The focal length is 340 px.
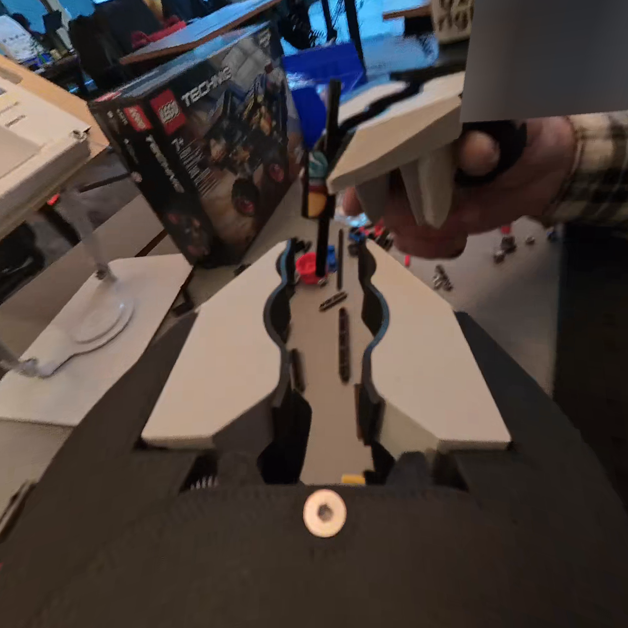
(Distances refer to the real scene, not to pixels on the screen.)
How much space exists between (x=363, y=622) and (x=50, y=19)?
5946mm

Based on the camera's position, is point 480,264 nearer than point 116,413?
No

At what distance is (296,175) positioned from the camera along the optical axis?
0.508 meters

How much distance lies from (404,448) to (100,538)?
52 millimetres

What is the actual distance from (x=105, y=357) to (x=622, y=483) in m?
0.431

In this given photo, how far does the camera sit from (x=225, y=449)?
0.068 metres

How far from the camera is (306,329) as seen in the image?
1.072 feet

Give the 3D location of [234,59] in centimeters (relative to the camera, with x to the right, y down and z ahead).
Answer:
(-9.0, -28.8, 35.4)

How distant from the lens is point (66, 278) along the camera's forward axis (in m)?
0.511

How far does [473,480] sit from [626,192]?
26.6cm

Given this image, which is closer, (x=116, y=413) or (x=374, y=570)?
(x=374, y=570)

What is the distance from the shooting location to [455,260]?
32.6cm

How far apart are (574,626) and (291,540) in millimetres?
35

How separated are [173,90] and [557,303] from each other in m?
0.384

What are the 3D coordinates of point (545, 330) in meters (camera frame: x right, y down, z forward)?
(0.181, 0.010, 0.259)

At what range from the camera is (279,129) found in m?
0.452

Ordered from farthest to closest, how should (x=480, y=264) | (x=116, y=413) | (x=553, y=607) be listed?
(x=480, y=264) → (x=116, y=413) → (x=553, y=607)

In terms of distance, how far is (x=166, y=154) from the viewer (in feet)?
1.013

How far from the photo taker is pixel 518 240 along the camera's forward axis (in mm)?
318

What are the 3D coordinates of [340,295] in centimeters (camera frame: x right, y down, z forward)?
(2.7, -2.2, 33.6)

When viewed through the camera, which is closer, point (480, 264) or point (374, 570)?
point (374, 570)

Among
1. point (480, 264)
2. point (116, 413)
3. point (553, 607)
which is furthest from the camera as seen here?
point (480, 264)

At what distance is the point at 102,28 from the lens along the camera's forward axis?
2750 mm
